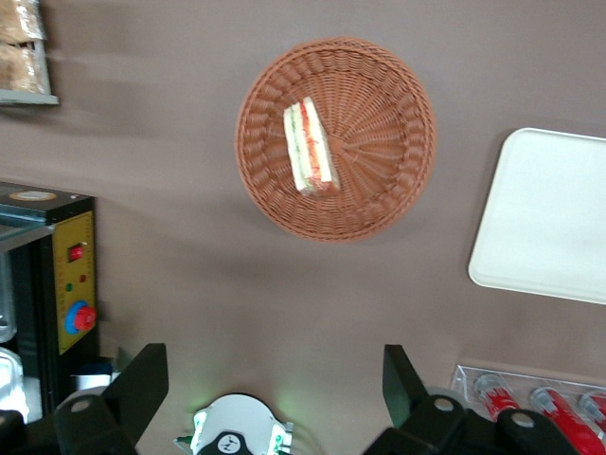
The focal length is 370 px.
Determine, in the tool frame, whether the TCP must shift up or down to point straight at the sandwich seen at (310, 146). up
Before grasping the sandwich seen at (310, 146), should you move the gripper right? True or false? true
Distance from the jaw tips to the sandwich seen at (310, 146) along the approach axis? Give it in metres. 0.360 m
